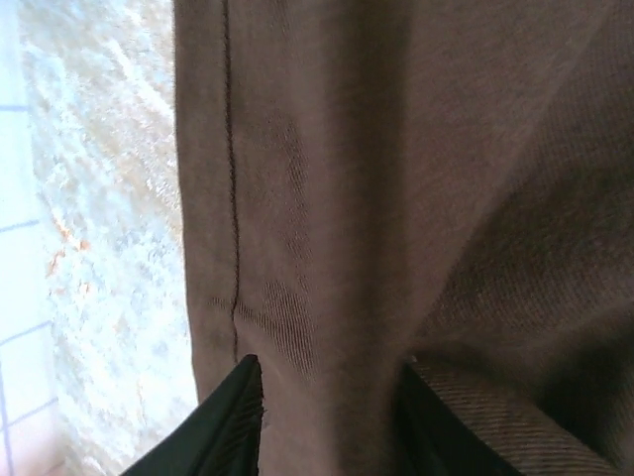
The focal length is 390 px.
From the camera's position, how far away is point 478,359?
4.30 inches

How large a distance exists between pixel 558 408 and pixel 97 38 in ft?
0.74

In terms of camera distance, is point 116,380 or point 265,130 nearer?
point 265,130

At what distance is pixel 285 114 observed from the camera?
0.14m

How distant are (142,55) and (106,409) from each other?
0.769 feet

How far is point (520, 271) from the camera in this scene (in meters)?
0.11

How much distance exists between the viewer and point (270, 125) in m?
0.14

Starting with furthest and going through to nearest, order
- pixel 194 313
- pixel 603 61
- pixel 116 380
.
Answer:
1. pixel 116 380
2. pixel 194 313
3. pixel 603 61

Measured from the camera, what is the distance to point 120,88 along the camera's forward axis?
176 mm

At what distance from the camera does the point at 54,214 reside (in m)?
0.23

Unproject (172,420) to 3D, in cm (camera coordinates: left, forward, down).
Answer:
(8.7, 23.4, 10.9)

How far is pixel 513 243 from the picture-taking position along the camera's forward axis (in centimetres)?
10.9

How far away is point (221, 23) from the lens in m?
0.14

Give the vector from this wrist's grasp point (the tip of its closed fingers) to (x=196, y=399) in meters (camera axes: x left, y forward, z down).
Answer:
(0.068, 0.120, 0.055)

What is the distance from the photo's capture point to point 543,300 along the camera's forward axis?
0.339 feet

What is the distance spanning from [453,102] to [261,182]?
7.5 centimetres

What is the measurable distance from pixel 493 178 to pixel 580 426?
0.07m

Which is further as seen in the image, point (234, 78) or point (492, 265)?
point (234, 78)

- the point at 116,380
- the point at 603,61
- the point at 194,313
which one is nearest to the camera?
the point at 603,61

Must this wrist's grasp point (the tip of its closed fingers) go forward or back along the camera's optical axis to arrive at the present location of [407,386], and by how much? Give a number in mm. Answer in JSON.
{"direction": "back", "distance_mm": 21}

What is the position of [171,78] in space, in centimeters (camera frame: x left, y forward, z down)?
(6.0, 16.1, -6.8)

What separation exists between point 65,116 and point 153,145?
64mm

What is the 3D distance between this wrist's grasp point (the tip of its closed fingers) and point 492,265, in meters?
0.06

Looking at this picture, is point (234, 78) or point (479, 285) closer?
point (479, 285)

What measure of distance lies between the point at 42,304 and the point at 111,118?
159 millimetres

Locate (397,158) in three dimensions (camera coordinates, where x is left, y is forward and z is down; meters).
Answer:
(-0.024, 0.115, -0.025)

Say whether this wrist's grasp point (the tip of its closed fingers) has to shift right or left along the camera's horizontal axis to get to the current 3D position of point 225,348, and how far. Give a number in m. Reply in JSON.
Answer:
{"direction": "left", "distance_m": 0.045}
